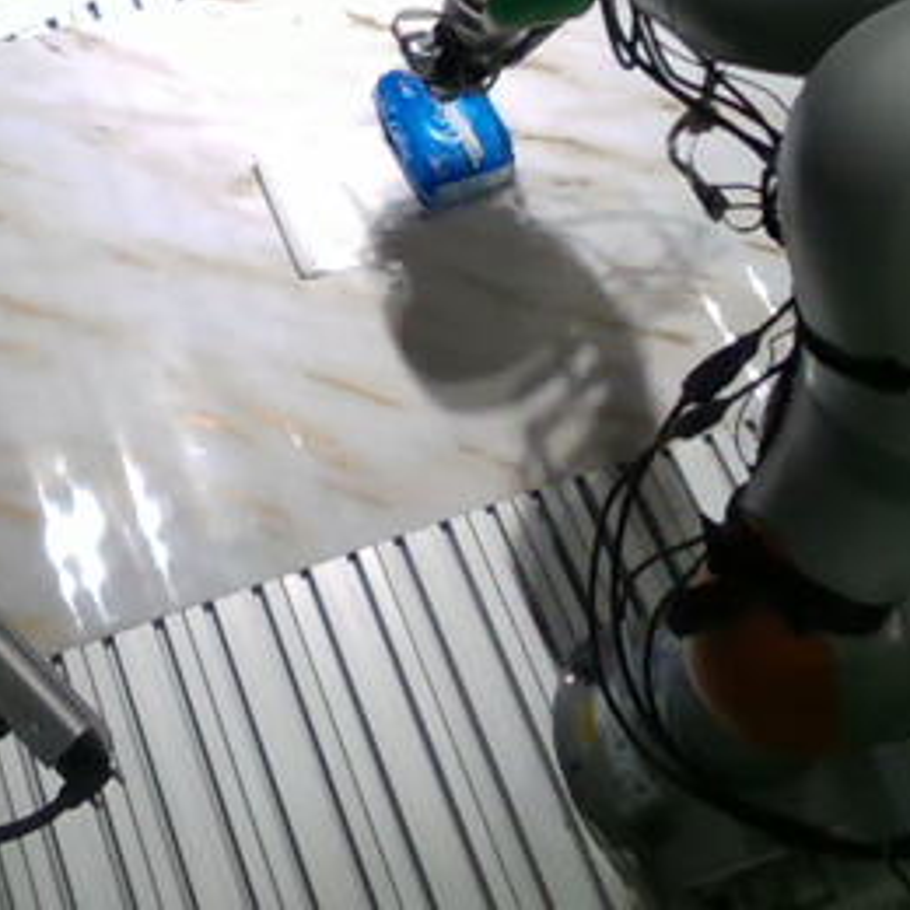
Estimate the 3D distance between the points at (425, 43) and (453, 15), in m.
0.041
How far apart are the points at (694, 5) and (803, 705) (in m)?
0.419
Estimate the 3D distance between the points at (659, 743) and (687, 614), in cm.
22.2
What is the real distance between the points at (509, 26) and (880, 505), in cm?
51.7
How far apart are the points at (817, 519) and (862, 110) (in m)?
0.275
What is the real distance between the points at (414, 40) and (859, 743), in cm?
63.8
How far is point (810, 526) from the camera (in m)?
0.915
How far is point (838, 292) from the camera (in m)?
0.799
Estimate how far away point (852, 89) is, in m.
0.753
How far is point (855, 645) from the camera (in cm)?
92.4
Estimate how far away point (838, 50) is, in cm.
77.7
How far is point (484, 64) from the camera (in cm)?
138.6
